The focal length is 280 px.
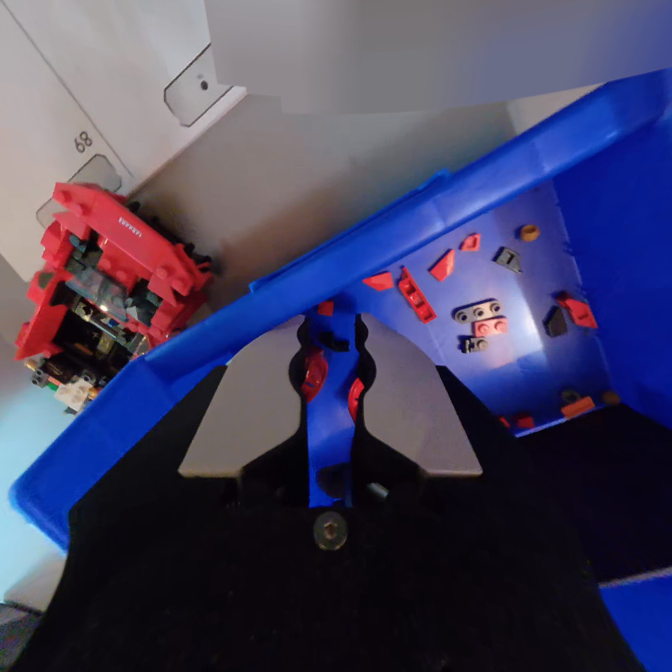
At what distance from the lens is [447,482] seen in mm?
61

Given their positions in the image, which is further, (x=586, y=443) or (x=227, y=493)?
(x=586, y=443)

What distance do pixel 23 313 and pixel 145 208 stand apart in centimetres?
10.7

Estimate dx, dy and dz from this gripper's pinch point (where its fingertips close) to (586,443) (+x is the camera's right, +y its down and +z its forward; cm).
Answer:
(13.2, 6.6, 0.3)

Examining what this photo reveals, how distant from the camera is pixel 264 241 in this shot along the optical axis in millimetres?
148

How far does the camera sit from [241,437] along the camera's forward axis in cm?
7.0

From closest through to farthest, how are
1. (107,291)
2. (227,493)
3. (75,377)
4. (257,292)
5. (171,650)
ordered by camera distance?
(171,650) < (227,493) < (257,292) < (107,291) < (75,377)

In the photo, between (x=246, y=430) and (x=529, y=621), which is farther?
(x=246, y=430)

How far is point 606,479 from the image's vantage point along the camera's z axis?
0.13 metres

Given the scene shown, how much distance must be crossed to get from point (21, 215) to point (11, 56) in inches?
2.75

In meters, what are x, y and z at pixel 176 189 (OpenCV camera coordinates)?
(-0.080, -0.074, 0.142)

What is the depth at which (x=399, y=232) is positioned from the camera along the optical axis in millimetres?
94

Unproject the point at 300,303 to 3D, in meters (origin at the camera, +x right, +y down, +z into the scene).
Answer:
(-0.013, -0.012, 0.105)

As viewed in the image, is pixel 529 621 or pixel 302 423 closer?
pixel 529 621

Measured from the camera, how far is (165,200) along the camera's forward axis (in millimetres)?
144

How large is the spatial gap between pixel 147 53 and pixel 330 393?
184mm

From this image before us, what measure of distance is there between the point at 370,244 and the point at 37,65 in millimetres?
176

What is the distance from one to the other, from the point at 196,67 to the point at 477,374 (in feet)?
0.67

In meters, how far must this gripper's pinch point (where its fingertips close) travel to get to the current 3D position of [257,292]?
0.05

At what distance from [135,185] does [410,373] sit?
161 millimetres

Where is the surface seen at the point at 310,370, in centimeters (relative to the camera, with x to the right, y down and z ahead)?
(-1.4, 1.9, 15.4)

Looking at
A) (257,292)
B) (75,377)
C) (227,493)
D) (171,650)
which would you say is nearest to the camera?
(171,650)

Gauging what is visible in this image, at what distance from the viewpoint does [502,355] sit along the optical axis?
15.6cm

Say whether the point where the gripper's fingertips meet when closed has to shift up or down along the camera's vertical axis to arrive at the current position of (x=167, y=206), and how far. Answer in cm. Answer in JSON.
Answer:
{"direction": "up", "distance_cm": 5.7}

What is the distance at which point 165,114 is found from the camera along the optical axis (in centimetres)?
13.1

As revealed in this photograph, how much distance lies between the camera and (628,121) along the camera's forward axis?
0.08m

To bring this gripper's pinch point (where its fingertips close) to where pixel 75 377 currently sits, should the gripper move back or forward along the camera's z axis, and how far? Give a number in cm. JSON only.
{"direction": "forward", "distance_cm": 2.1}
